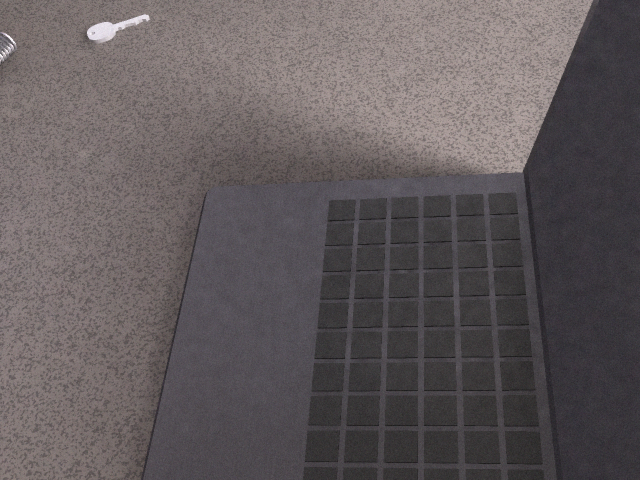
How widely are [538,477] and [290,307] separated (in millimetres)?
158

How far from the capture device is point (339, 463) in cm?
39.0

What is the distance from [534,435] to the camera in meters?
0.383

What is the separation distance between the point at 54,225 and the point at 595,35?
35.2 cm

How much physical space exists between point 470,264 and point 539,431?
4.09 inches

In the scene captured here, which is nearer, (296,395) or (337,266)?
(296,395)

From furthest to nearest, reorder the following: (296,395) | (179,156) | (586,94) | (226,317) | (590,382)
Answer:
(179,156) > (226,317) > (296,395) > (586,94) > (590,382)

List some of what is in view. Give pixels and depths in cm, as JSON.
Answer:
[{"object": "key", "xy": [110, 29], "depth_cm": 66.6}]

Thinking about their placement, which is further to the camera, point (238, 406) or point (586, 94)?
point (238, 406)

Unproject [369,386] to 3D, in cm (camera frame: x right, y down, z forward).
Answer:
(2.5, 7.4, 41.2)

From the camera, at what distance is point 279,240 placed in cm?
48.4

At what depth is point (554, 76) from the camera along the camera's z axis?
1.826 ft

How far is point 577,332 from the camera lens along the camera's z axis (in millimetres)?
363

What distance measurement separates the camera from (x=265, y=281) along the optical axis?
0.466m

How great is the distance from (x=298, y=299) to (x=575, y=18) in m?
0.309

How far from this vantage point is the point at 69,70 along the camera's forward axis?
0.645 m

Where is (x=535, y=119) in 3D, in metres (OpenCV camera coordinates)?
(0.141, -0.079, 0.533)

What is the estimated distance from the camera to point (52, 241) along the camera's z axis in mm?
529
